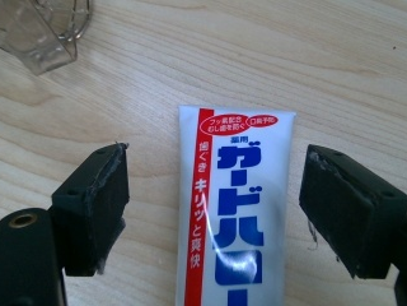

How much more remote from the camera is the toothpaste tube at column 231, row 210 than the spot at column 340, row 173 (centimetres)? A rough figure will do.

3 centimetres

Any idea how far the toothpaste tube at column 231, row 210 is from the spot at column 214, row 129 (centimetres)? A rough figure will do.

4 centimetres

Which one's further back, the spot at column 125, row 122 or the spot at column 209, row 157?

The spot at column 125, row 122

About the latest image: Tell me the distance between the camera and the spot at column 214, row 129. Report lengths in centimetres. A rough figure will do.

13 centimetres

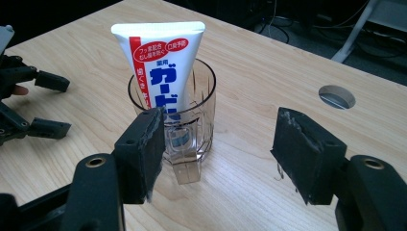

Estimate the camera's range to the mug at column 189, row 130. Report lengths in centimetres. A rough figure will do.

18 centimetres

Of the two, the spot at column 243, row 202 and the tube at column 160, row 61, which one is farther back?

The spot at column 243, row 202

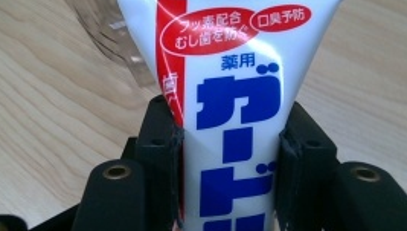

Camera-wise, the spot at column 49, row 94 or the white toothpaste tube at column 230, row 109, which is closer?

The white toothpaste tube at column 230, row 109

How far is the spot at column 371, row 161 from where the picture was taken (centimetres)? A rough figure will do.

20 centimetres

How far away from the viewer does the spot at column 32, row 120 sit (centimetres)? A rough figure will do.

22 centimetres

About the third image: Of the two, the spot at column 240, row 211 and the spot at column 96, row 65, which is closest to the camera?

The spot at column 240, row 211

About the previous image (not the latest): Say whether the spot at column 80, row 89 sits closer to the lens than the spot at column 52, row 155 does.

No

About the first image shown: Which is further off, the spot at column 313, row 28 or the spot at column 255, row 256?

The spot at column 313, row 28

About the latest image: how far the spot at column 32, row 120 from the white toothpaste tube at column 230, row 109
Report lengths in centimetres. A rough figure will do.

19 centimetres

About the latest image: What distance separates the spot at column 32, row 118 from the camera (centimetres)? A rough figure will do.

23 centimetres

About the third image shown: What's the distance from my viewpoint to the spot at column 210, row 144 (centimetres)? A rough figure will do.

9 centimetres

